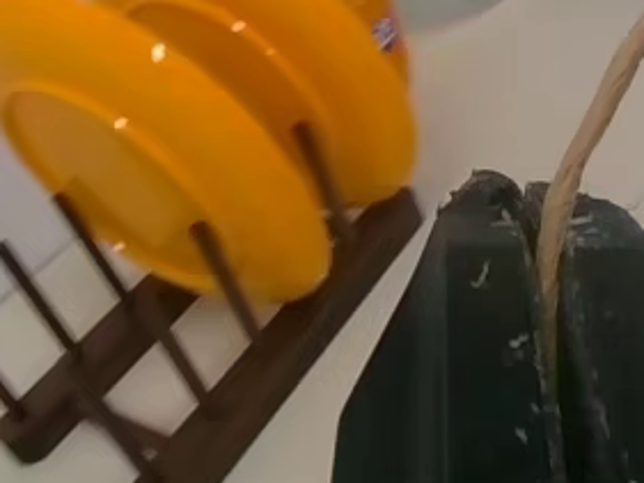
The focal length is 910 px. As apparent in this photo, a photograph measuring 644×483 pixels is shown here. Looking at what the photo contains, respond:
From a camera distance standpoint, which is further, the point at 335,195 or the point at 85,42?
the point at 335,195

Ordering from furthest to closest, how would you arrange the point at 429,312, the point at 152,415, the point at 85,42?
the point at 152,415, the point at 85,42, the point at 429,312

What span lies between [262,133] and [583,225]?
0.279m

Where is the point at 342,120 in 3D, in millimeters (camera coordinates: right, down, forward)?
(10, -55, 413)

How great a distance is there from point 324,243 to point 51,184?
152 millimetres

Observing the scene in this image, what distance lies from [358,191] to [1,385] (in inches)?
7.55

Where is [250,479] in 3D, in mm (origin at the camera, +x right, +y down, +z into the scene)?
(-28, 99, 403)

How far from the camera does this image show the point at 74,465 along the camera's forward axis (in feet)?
1.472

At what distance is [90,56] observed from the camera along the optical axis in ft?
1.130

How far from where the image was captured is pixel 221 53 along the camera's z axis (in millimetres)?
411

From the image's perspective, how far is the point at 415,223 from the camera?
0.494m

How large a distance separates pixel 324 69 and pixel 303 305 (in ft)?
0.397

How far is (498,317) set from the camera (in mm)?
69

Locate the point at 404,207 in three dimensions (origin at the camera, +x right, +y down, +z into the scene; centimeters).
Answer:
(4.5, -1.8, 48.5)

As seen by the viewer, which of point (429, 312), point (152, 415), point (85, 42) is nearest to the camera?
point (429, 312)

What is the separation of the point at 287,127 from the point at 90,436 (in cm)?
17.4

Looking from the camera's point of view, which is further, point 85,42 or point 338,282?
point 338,282

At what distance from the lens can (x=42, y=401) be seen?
46.8 cm

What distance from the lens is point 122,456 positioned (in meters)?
0.443

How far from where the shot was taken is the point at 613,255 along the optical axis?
0.073 metres

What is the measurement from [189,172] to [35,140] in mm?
109

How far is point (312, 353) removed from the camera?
43.8 cm
